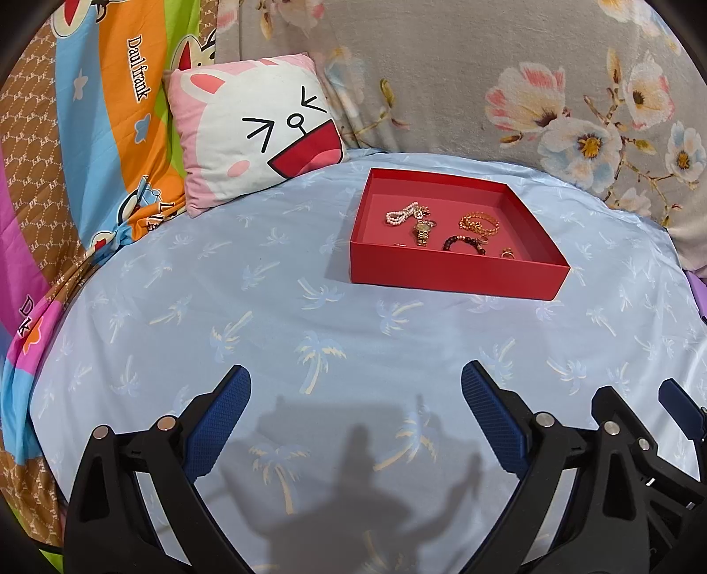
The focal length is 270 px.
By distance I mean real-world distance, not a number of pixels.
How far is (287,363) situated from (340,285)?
0.339ft

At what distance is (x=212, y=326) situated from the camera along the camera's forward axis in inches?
9.42

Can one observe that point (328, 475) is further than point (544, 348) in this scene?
No

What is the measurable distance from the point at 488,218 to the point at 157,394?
48.4 centimetres

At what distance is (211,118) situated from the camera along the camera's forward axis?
0.376 metres

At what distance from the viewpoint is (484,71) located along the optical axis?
0.370 m

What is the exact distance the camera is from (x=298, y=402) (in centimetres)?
18.7

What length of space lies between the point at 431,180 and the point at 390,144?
0.784 ft

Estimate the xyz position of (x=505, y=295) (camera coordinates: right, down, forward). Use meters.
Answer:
(0.165, 0.009, 0.263)

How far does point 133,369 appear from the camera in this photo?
19.2 cm

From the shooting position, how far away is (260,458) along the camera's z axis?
0.496 ft

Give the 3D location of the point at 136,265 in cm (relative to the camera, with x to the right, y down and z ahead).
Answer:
(-33.2, -3.2, 31.9)

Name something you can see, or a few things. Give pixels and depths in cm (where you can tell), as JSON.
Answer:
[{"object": "shallow red box", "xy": [455, 275], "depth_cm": 25.7}, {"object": "gold watch", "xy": [422, 232], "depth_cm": 33.7}, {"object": "colourful cartoon quilt", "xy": [88, 132]}, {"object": "gold chain bracelet", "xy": [479, 222]}, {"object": "small ring", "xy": [507, 253]}, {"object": "grey floral blanket", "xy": [507, 74]}]

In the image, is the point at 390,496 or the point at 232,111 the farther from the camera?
the point at 232,111

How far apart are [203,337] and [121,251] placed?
32.3 centimetres

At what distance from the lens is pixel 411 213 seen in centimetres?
38.3

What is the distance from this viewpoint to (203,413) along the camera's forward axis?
70 millimetres

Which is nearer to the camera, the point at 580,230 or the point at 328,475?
the point at 328,475
